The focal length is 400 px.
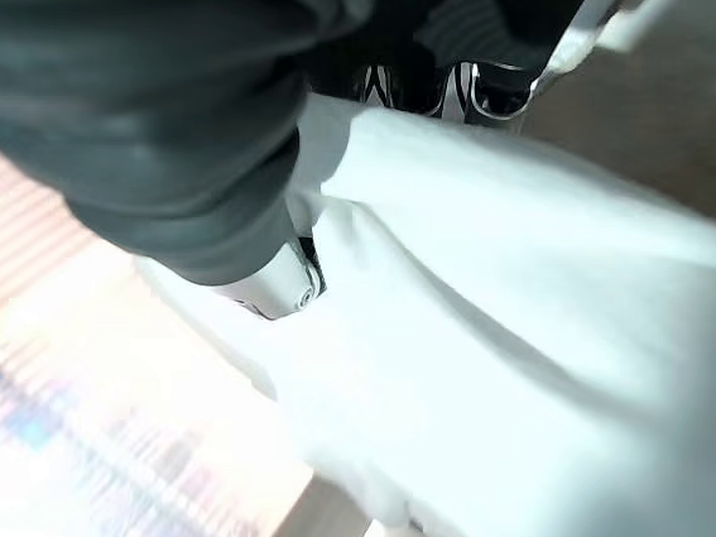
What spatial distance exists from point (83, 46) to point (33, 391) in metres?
1.081

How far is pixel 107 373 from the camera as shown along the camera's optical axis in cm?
96.2

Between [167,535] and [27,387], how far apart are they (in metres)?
0.491

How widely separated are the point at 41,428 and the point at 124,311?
0.314 meters

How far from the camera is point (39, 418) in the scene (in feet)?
2.895

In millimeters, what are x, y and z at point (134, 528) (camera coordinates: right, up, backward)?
(-547, -637, -929)

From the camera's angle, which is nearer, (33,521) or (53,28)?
(53,28)

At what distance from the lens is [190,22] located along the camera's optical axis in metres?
0.118

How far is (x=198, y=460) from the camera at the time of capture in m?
1.027

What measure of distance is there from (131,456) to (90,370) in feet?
0.773

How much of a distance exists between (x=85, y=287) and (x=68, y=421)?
12.54 inches

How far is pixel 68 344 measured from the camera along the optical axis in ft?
3.070

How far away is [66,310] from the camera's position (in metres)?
0.945

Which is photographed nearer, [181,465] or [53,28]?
[53,28]

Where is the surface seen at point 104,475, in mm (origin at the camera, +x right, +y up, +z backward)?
(-610, -498, -921)

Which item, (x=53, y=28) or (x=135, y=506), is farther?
(x=135, y=506)

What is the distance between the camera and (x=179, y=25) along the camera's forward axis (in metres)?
0.117

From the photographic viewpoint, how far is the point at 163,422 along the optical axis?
1.003m

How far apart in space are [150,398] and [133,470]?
6.89 inches

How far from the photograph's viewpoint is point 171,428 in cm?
100.9

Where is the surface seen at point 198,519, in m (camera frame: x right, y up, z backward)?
(-0.417, -0.660, -1.001)
